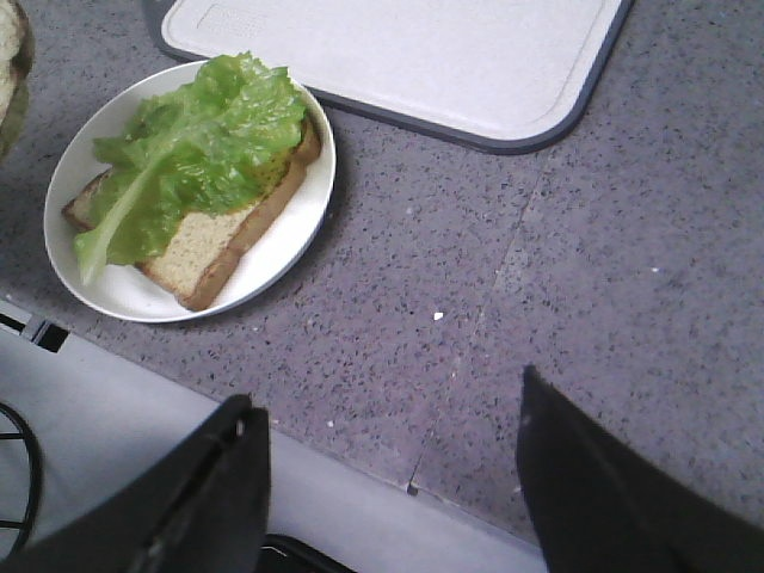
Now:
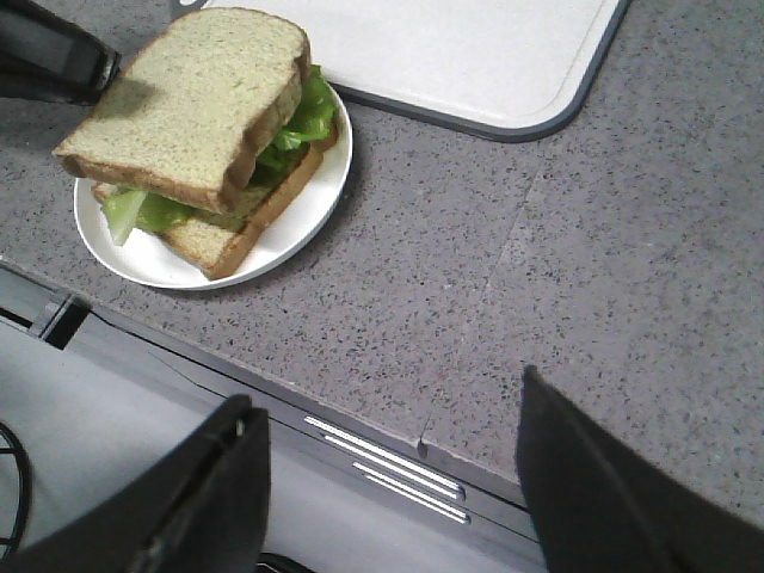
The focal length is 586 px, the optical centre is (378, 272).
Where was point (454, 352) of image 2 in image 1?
[445, 389]
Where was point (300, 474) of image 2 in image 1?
[305, 457]
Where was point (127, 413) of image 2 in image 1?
[133, 397]
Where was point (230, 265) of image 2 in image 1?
[209, 295]
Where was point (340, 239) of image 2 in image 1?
[325, 263]
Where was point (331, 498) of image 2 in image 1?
[337, 481]
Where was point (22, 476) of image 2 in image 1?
[32, 461]
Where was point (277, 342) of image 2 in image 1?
[260, 376]
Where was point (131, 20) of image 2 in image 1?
[105, 17]
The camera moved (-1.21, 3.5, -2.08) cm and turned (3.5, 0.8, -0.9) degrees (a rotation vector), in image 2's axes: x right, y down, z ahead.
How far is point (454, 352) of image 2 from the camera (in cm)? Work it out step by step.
Match in image 1: (445, 389)
Lens distortion: small
Without the rotation = (445, 389) rotated by (-3.5, -0.8, 0.9) degrees = (435, 428)
Shift in y = 428 - 352 = 76 px
Pixels from centre = 428 - 272 = 156 px
Depth = (focal length * move down - pixels from centre * move ahead) / shift = (586 * 3.5 - 156 * (-2.08)) / 76 = (2051 - (-324.48)) / 76 = 2375.48 / 76 = 31.3 cm
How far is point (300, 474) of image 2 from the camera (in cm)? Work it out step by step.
Match in image 1: (305, 457)
Lens distortion: small
Without the rotation = (305, 457) rotated by (-3.5, -0.8, 0.9) degrees = (292, 496)
Shift in y = 496 - 474 = 22 px
Pixels from centre = 496 - 272 = 224 px
Depth = (focal length * move down - pixels from centre * move ahead) / shift = (586 * 3.5 - 224 * (-2.08)) / 22 = (2051 - (-465.92)) / 22 = 2516.92 / 22 = 114.4 cm
